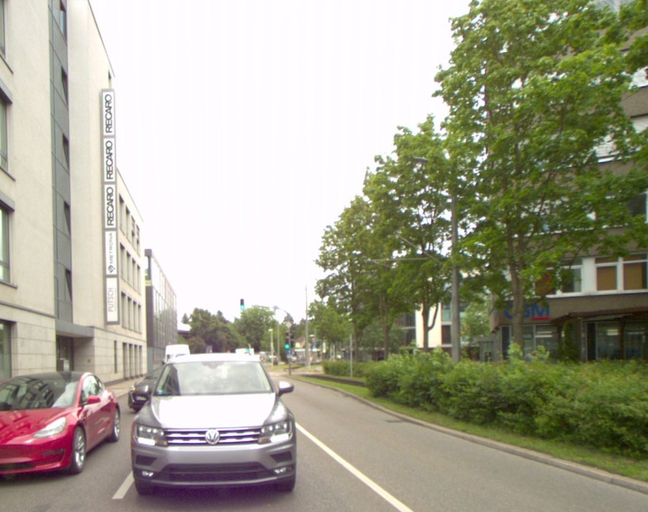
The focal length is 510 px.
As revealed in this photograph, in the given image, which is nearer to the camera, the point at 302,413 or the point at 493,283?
the point at 302,413

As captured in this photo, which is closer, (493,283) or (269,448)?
(269,448)

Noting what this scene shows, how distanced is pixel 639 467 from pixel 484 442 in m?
2.97

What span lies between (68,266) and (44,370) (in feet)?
32.8

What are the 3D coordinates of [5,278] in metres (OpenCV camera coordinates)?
(-9.89, 0.50, 14.49)

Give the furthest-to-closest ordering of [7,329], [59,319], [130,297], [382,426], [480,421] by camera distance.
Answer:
[130,297] > [59,319] > [7,329] > [382,426] > [480,421]

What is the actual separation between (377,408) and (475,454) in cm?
703

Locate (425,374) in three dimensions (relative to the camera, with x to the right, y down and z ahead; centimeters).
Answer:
(256, 313, 1403)

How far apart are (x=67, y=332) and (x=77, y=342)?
212 inches

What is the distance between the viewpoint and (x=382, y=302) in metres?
35.5

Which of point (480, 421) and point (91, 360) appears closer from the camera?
point (480, 421)

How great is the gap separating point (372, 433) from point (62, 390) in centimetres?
688

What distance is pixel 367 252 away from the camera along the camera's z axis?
3711 centimetres

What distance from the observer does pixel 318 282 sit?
4091cm

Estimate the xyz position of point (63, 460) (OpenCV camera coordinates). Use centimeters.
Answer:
(-333, 256, 572)

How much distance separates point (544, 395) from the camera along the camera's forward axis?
9330mm

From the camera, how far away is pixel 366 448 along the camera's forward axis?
933 centimetres

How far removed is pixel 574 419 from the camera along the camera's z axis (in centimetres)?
839

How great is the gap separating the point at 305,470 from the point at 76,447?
334cm

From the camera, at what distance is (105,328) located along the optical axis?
26920mm

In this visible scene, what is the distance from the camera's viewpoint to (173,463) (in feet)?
15.3

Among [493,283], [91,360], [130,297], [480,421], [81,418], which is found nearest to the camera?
[81,418]

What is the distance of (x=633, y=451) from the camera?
7305mm
